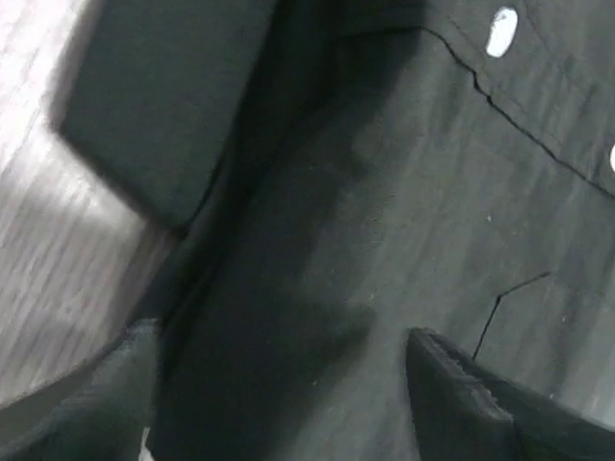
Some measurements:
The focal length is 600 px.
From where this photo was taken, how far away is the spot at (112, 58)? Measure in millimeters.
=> 148mm
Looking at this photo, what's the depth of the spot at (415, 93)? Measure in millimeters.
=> 152mm
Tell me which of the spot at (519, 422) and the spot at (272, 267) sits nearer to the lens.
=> the spot at (519, 422)
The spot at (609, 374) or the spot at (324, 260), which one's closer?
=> the spot at (324, 260)
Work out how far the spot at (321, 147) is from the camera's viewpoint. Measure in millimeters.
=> 155mm
